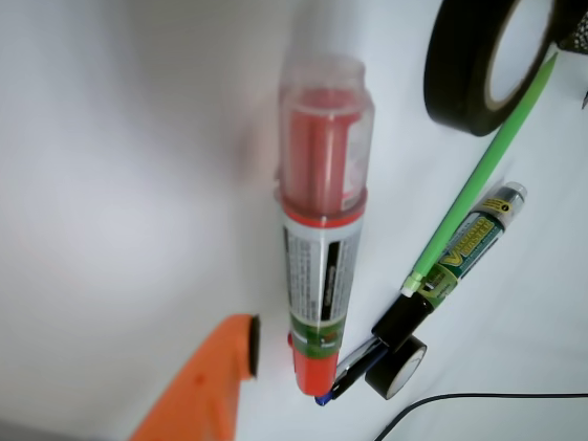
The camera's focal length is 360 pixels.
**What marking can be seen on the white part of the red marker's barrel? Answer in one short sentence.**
It has a dark panel with small printed text.

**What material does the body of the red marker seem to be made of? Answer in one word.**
Plastic

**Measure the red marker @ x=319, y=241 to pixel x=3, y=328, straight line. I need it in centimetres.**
6.6cm.

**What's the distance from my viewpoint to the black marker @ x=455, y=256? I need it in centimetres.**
20.7cm.

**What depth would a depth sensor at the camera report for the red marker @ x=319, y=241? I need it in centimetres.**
8.9cm.

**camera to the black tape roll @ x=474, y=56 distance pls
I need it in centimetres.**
10.8cm.

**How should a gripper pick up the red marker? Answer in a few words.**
Grip gently around its barrel

